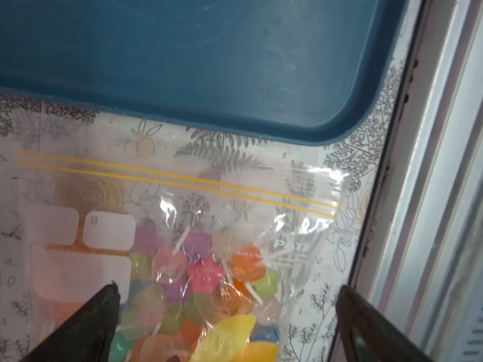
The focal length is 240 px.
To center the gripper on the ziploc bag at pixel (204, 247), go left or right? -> Left.
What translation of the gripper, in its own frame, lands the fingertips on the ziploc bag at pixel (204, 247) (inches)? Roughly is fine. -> 1 in left, then 1 in down, then 2 in forward.
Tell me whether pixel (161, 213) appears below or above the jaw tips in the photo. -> Above.
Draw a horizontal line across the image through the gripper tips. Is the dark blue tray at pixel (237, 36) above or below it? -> Above.
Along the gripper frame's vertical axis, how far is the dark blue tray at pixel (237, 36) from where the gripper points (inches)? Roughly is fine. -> 3 in up.
